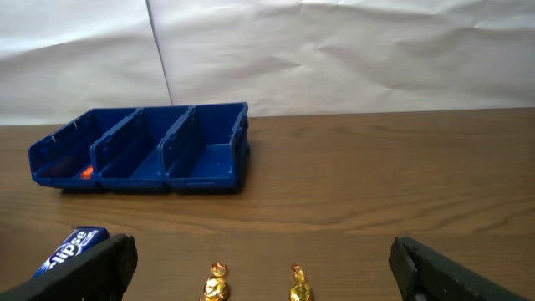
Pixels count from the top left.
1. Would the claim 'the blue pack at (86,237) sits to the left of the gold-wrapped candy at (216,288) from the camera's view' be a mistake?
no
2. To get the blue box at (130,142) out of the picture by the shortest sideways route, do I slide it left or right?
left
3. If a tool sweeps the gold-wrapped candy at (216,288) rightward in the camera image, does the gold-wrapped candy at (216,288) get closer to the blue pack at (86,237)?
no
